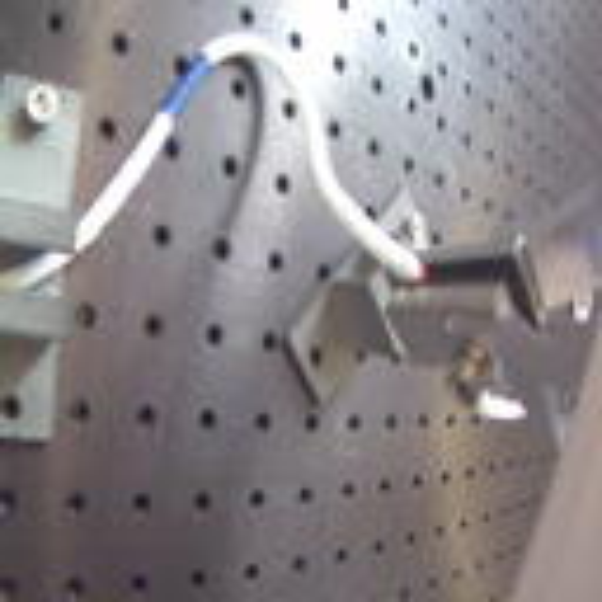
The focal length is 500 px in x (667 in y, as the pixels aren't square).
Euclidean the fixture at (355, 317)–pixel (58, 355) - 4.7 inches
pixel (411, 547)/the fixture at (355, 317) farther from lens - pixel (411, 547)
depth reading for pixel (350, 124) - 8.8 inches
distant one of pixel (195, 510), pixel (359, 364) - pixel (359, 364)
depth excess of pixel (199, 21) over pixel (58, 355) - 1.0 inches
